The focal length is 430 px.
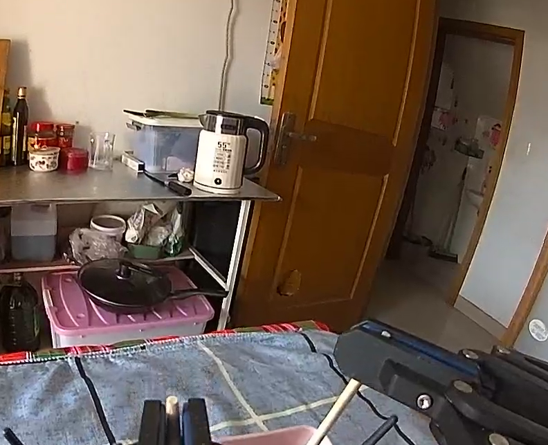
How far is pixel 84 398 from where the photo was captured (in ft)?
1.29

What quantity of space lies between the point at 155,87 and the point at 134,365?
1235mm

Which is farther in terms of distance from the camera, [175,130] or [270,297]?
[270,297]

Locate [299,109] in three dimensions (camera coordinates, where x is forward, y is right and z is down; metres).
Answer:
(1.447, 0.099, -0.390)

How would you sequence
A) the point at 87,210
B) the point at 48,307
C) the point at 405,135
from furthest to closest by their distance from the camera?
the point at 405,135
the point at 87,210
the point at 48,307

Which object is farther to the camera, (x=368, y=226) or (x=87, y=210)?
(x=368, y=226)

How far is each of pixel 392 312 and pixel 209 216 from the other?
4.724 ft

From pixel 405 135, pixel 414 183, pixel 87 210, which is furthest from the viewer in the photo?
pixel 414 183

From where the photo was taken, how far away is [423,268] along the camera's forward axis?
3480 millimetres

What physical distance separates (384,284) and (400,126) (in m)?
1.39

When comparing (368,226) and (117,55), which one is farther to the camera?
(368,226)

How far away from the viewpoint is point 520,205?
8.135ft

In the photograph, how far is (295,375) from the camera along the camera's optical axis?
54.0 centimetres

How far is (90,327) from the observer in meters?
1.14

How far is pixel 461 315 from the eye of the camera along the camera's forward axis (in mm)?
2781

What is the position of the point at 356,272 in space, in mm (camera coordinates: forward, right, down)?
(1961, 389, 219)

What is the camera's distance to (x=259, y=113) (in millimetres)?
1767

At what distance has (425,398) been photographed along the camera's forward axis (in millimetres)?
124

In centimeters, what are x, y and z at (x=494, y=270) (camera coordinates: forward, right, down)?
(265.1, 153.8, 24.6)

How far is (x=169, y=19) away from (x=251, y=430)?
1434 mm

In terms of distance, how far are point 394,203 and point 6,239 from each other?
1.62 metres

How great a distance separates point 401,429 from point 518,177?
2.56m

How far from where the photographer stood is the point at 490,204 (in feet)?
8.73
